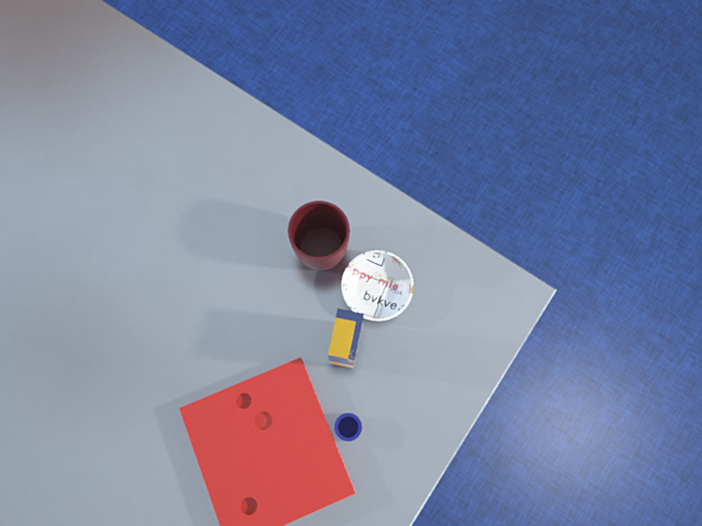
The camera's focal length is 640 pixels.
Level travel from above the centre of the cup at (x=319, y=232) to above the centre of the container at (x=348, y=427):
9in
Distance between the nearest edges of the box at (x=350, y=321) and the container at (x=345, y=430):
2in
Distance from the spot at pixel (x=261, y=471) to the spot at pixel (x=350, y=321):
8in
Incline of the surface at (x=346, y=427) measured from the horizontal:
0 deg
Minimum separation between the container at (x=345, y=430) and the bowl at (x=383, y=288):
4in
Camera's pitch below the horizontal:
75 deg
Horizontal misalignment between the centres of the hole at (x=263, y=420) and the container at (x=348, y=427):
4in
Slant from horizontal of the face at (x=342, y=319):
0 deg
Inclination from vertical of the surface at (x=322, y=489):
90 deg
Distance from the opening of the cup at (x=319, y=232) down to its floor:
3in
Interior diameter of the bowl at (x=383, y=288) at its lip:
3in
